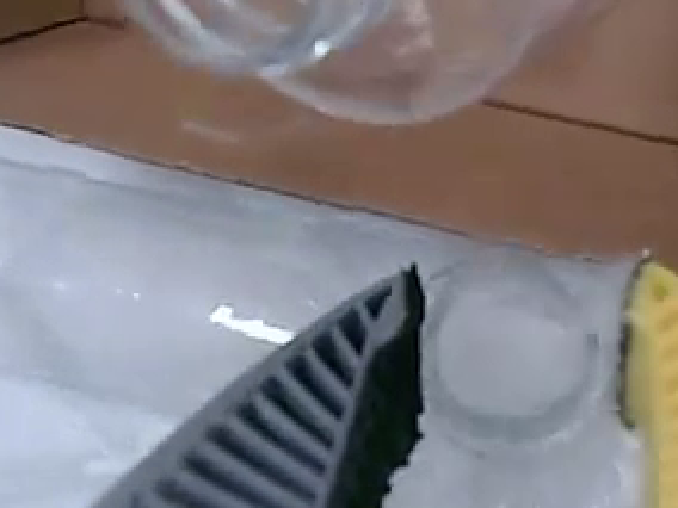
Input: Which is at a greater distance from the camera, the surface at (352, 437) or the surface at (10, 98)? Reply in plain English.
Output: the surface at (10, 98)
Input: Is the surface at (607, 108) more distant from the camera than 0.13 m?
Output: yes
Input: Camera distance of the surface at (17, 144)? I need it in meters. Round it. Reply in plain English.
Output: That's 0.25 m.
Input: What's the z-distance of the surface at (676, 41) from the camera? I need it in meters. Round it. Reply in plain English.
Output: It's about 0.18 m away.
